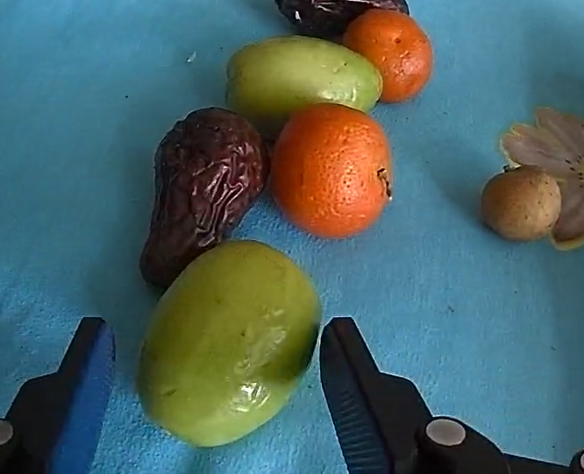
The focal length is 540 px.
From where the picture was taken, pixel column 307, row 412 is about 13 cm away.
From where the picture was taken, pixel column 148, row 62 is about 20 cm away.
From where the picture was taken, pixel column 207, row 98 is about 19 cm away.
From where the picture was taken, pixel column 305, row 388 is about 14 cm away.
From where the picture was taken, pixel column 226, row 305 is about 12 cm away.
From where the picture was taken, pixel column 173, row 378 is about 11 cm away.
